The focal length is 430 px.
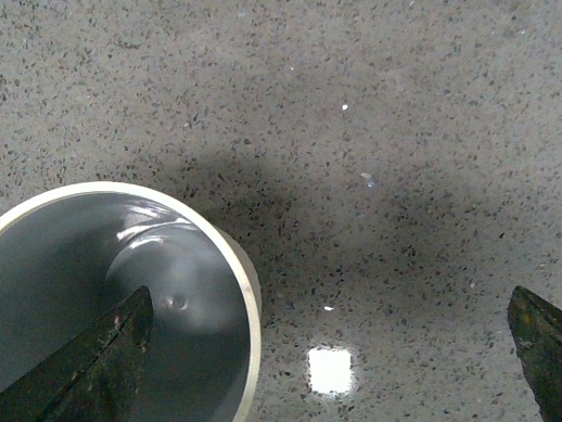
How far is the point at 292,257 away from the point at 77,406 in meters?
0.139

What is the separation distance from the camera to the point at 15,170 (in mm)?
204

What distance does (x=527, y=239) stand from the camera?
209 millimetres

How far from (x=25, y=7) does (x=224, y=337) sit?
190mm

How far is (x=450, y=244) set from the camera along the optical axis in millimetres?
207

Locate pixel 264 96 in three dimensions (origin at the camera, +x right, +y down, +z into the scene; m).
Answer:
(-0.008, -0.057, 0.212)

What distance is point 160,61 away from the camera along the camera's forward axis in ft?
0.695

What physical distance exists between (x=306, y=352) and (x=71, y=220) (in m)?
0.118

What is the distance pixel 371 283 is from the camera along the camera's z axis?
20.4cm

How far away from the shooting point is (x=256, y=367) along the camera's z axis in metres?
0.107

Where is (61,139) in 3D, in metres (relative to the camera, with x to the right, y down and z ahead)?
(-0.105, -0.034, 0.206)

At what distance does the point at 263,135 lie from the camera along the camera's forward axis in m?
0.210

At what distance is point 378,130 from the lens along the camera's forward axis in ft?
0.695

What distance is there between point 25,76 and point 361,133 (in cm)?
16.7

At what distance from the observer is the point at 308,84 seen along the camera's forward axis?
0.213 m

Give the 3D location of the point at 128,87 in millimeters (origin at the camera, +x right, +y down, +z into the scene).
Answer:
(-74, -60, 210)

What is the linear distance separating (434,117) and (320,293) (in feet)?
0.340

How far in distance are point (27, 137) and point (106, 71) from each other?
0.049 m
